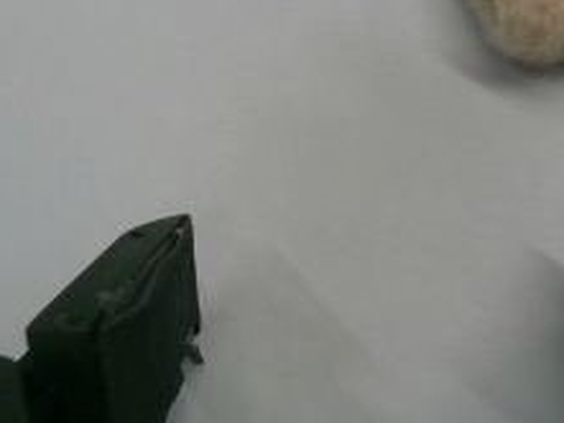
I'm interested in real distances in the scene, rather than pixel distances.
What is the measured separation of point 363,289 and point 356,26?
7.4 cm

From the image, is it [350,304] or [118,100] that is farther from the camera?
[118,100]

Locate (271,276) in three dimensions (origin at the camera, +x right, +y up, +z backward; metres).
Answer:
(-0.002, -0.013, -0.112)

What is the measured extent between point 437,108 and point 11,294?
0.100 metres

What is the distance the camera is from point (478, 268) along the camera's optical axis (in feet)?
0.355

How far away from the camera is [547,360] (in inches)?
3.84

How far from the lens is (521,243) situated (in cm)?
11.0

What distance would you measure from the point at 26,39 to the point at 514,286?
0.135 metres

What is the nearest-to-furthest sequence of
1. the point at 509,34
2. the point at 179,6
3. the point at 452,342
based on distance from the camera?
1. the point at 452,342
2. the point at 509,34
3. the point at 179,6

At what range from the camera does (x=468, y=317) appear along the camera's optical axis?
0.104 metres

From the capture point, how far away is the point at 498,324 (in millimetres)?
102

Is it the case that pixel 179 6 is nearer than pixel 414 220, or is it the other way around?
pixel 414 220

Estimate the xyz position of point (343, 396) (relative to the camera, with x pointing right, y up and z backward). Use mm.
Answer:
(11, -33, -99)

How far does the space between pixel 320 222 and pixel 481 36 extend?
6.8 centimetres

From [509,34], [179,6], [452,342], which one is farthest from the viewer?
[179,6]

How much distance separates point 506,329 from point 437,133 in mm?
48

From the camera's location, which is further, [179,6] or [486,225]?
[179,6]

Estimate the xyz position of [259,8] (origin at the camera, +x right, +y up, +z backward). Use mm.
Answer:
(-6, 54, -151)

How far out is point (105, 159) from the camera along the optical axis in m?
0.130

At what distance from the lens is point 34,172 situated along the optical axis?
0.430 ft

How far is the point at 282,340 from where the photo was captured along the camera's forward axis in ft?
0.346

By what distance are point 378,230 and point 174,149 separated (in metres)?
0.050

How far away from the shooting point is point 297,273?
11.2 cm
